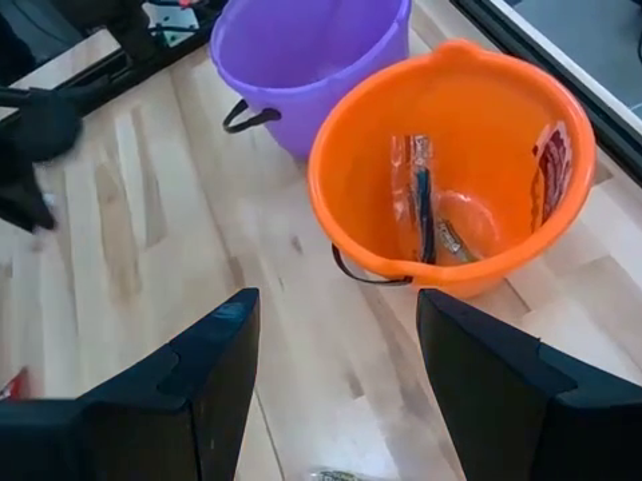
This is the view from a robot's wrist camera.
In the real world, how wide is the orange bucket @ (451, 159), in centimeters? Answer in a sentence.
For the orange bucket @ (451, 159), the width is 16.5 cm.
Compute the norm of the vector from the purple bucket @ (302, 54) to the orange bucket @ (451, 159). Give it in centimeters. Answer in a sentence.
The real-world distance between the purple bucket @ (302, 54) and the orange bucket @ (451, 159) is approximately 21.8 cm.
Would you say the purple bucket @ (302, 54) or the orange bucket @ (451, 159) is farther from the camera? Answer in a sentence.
Comparing the purple bucket @ (302, 54) with the orange bucket @ (451, 159), the object at greater depth is the purple bucket.
